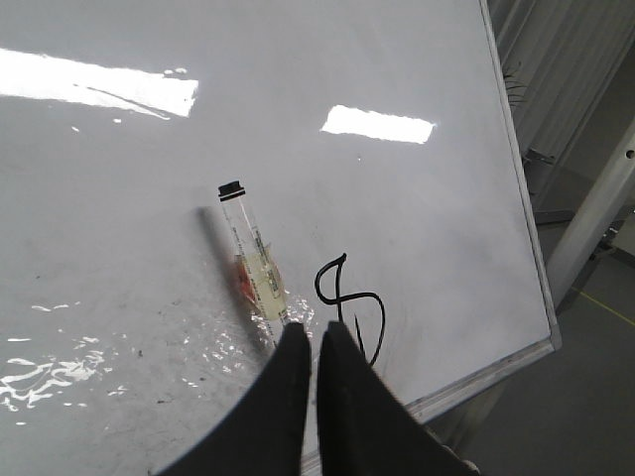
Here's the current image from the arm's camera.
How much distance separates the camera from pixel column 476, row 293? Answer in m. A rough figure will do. Estimated at 0.51 m.
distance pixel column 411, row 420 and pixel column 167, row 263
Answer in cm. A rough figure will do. 22 cm or so.
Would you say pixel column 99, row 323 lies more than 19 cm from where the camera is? yes
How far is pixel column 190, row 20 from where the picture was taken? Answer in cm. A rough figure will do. The camera is 31 cm from pixel column 190, row 20.
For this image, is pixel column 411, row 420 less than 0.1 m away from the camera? yes
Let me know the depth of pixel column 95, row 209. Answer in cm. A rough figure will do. Roughly 25 cm.
